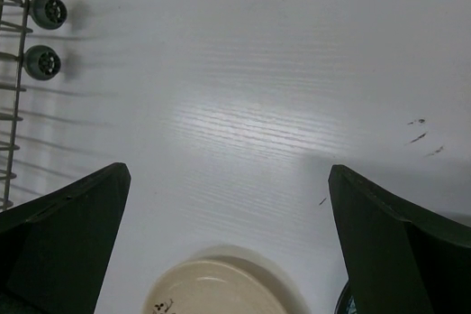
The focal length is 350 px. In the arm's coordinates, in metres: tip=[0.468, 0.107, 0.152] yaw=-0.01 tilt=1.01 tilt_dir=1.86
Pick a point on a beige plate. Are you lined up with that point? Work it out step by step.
Beige plate: at (206, 303)
Where the gripper would land if lowered straight down: (308, 164)
Error right in the picture ≈ -0.089 m
Error up in the picture ≈ -0.119 m
Picture right, in the arm's axes = (cos(yaw), sin(yaw)) = (cos(-0.01), sin(-0.01)) = (1.000, -0.010)
Picture up, in the arm's axes = (-sin(yaw), cos(yaw)) = (0.010, 1.000)
Move = error right × picture right + error up × picture up = -0.089 × (1.000, -0.010) + (-0.119) × (0.010, 1.000) = (-0.090, -0.118) m
New position = tip + move = (0.468, 0.107) + (-0.090, -0.118) = (0.378, -0.011) m
Length of the move = √((-0.090)² + (-0.118)²) = 0.148 m
Lined up (within 0.02 m)? 0.148 ≥ 0.02, so no
